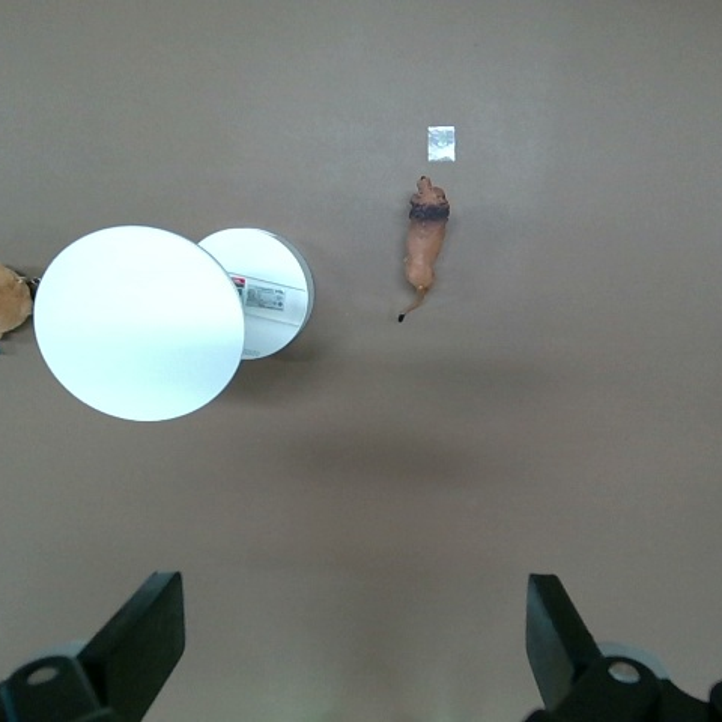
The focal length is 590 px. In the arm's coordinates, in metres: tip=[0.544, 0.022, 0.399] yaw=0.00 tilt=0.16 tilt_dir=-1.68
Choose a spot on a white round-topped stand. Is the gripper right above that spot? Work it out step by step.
White round-topped stand: at (137, 321)
Spot straight below the gripper: (390, 330)
Error right in the image ≈ -0.142 m
Error up in the image ≈ 0.047 m
Image right, in the arm's axes = (cos(yaw), sin(yaw)) = (cos(0.00), sin(0.00)) = (1.000, 0.000)
Image up, in the arm's axes = (-sin(yaw), cos(yaw)) = (0.000, 1.000)
Move = error right × image right + error up × image up = -0.142 × (1.000, 0.000) + 0.047 × (0.000, 1.000) = (-0.142, 0.047) m
Goal = tip + move = (0.544, 0.022) + (-0.142, 0.047) = (0.402, 0.069) m
Distance to move = √((-0.142)² + 0.047²) = 0.150 m
Lined up (within 0.02 m)? 0.150 ≥ 0.02, so no
